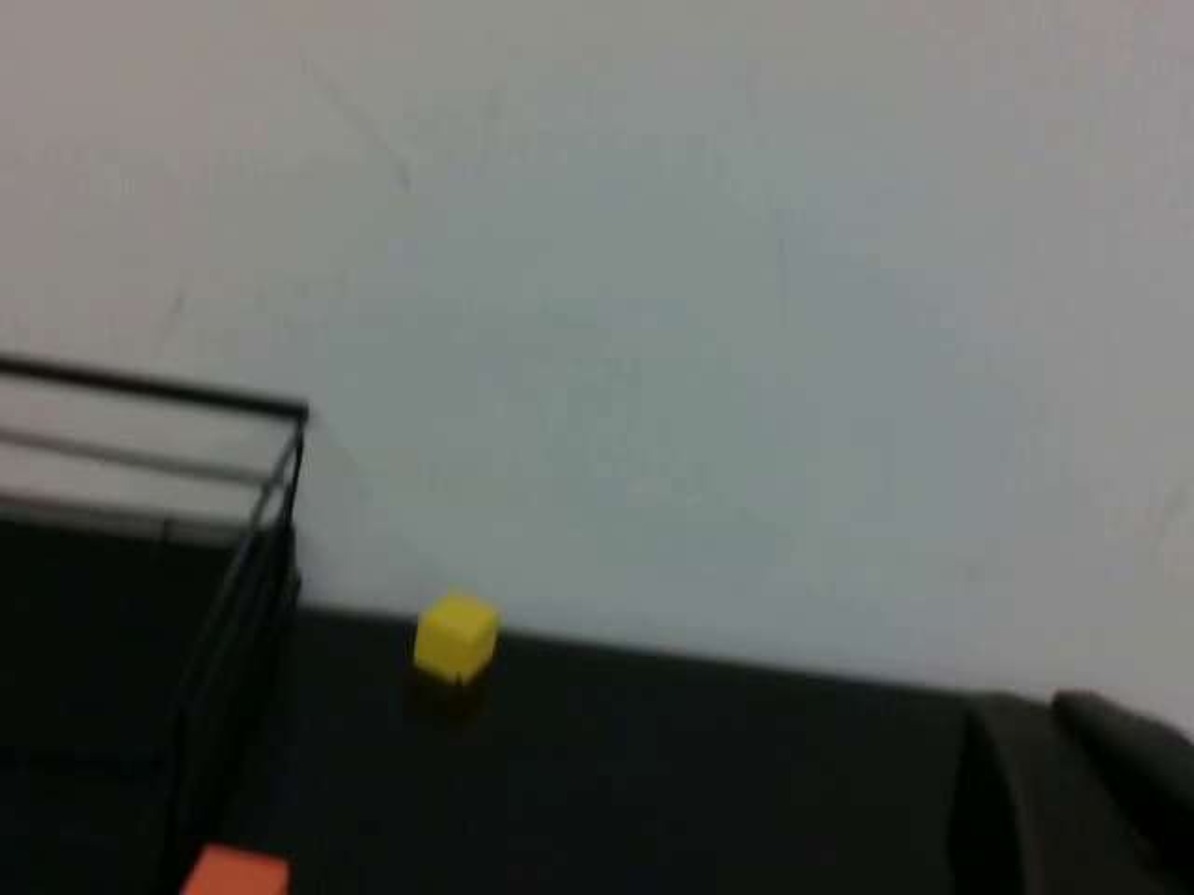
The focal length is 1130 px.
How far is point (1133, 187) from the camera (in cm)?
60.5
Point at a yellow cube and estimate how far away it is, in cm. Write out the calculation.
Position in the image: (452, 638)
Edges: (446, 687), (465, 594)
Apparent size = √((465 − 446)² + (687 − 594)²) = 95 px
Actual size ≈ 5.7 cm
Distance from the camera = focal length × actual size ÷ apparent size = 1130 × 5.7 ÷ 95 = 67.8 cm
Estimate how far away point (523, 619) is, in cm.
75.4
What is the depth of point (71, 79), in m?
0.567
